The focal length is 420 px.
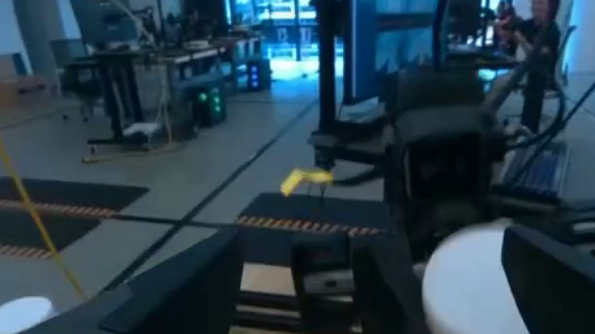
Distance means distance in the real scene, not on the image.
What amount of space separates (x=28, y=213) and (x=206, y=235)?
1358 mm

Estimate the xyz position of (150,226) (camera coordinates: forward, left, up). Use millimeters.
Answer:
(2805, 937, -383)

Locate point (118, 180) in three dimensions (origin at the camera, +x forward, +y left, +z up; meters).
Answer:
(3.567, 1.447, -0.113)

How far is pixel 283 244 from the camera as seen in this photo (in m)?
2.535

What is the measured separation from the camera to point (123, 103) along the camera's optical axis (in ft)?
14.566

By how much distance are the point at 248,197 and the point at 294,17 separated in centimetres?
307.8

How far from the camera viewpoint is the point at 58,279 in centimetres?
231.3

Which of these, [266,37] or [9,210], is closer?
[9,210]

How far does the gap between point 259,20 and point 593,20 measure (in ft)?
12.902

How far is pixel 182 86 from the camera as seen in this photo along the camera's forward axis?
463.9 cm

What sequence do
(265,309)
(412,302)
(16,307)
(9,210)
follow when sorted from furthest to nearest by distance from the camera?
(9,210), (265,309), (16,307), (412,302)

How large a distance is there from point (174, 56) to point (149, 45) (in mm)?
289

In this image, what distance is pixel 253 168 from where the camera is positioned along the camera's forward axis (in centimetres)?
365.8

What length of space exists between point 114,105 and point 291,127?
1.792m

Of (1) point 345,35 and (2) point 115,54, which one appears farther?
(2) point 115,54

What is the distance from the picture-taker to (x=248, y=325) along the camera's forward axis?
730 mm

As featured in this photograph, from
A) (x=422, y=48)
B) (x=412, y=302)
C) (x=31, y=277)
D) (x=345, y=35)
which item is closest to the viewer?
(x=412, y=302)

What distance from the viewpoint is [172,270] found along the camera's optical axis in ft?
0.270

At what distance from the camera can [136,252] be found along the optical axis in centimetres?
252.3

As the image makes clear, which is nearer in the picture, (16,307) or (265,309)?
(16,307)

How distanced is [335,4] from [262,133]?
353.0 centimetres

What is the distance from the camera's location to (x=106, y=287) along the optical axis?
2.227 m

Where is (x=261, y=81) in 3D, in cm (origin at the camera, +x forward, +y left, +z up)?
(570.2, 46.3, 113.3)
